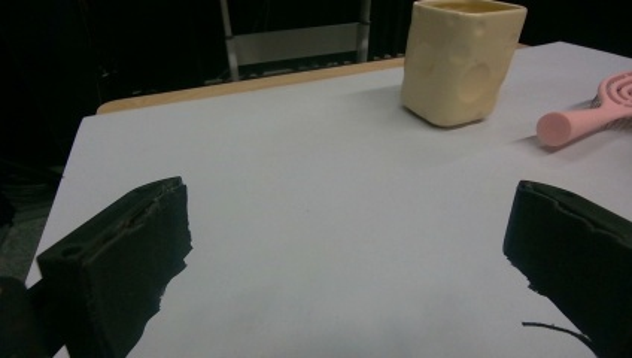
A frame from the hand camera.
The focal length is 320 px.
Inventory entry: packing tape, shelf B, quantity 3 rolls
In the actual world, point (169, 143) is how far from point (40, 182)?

141.6 cm

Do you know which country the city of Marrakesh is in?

Morocco

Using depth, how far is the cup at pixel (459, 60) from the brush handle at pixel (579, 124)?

12.3 cm

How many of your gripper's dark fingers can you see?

You can see two dark gripper fingers.

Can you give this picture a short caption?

Yellow cup and pink brush on a white table

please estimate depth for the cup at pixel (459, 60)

29.3 cm

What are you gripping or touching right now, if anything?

Nothing

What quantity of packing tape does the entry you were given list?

3 rolls

